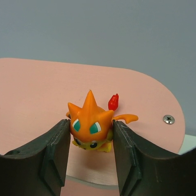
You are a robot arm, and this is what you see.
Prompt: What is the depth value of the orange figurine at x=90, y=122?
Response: Approx. 12.9 centimetres.

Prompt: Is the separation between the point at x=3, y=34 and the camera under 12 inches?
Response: No.

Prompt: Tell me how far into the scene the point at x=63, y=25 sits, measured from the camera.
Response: Approx. 44.8 centimetres.

